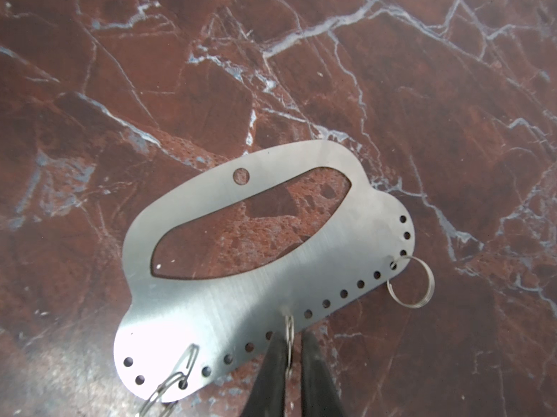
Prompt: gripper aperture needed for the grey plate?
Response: 80 mm

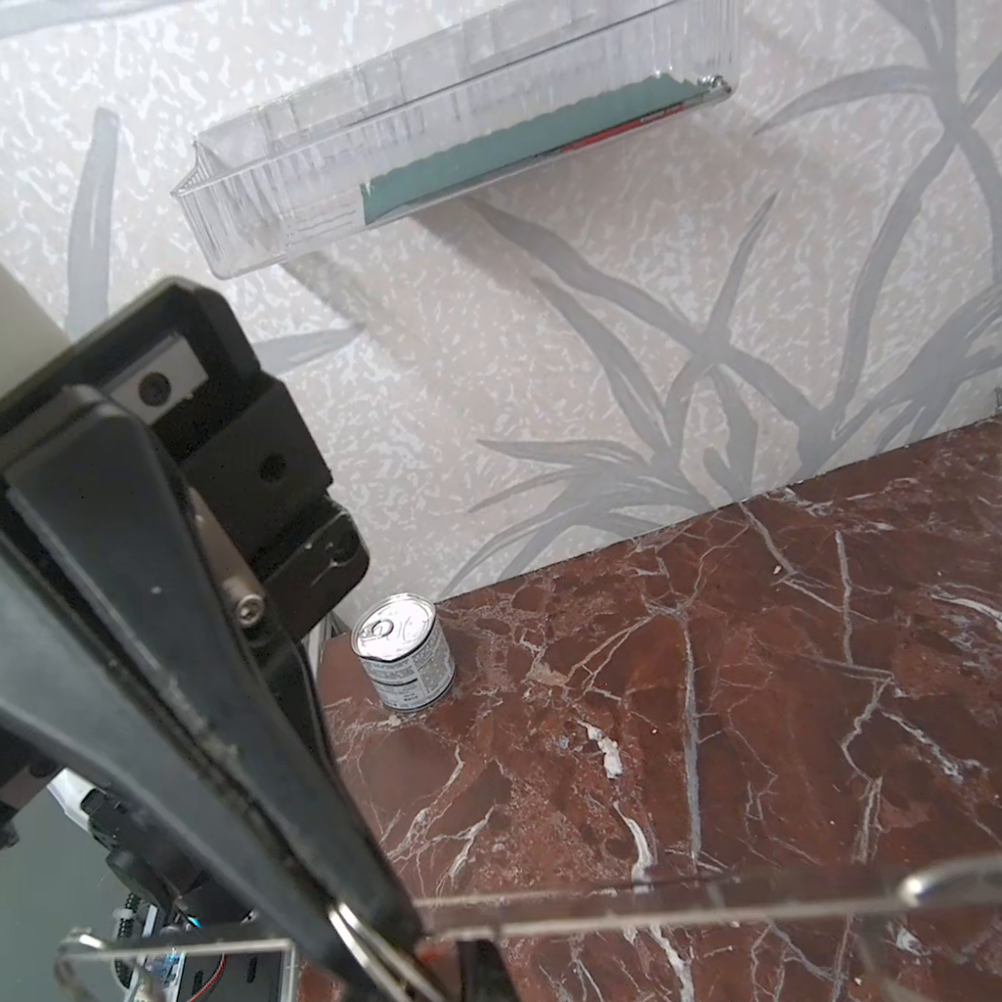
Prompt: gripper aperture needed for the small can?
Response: 71 mm

